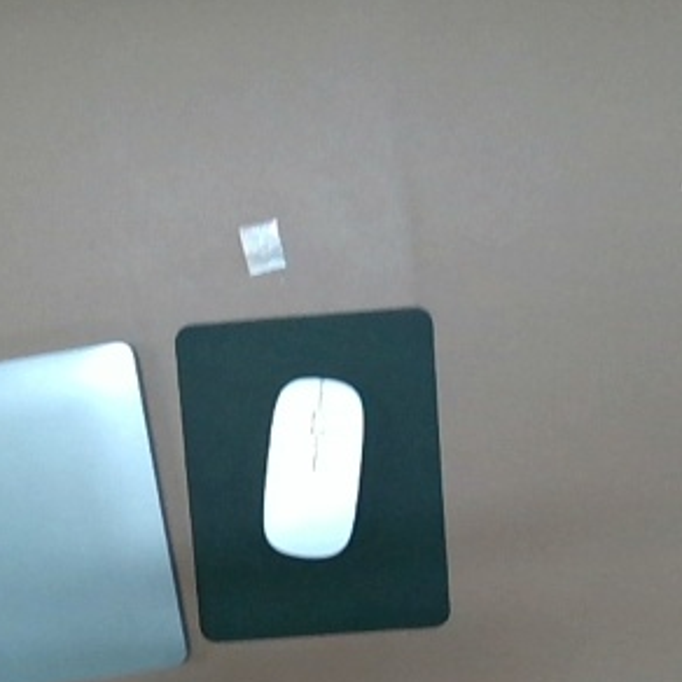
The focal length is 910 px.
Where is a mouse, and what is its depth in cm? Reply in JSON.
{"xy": [316, 465], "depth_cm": 57.6}
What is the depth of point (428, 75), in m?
0.556
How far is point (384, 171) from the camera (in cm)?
56.3
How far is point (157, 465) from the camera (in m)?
0.582
